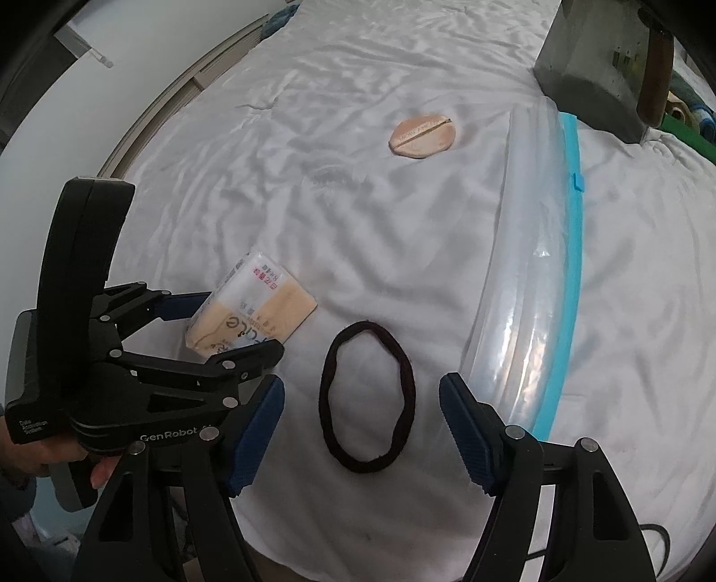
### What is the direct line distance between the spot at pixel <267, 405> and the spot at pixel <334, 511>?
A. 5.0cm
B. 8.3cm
B

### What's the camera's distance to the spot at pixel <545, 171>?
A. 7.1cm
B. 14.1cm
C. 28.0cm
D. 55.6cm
B

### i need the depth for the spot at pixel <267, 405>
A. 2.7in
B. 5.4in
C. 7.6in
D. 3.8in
D

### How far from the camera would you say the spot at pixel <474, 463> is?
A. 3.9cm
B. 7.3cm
B

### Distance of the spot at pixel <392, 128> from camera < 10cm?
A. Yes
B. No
B

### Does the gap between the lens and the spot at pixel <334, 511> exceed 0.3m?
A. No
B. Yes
A

